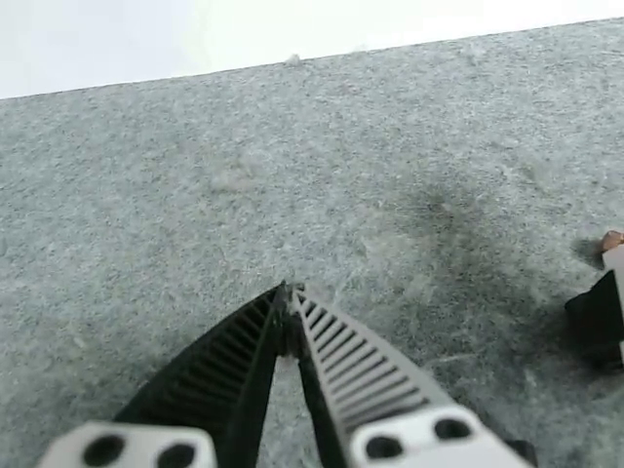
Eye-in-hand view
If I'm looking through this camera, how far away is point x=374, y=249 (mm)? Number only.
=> 247
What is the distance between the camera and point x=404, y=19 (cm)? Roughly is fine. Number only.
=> 39
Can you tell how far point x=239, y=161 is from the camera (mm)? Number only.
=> 318
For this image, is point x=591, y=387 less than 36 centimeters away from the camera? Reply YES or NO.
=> YES.
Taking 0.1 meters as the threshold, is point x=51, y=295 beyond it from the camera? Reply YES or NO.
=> YES.
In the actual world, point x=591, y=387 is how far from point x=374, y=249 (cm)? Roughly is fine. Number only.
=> 12
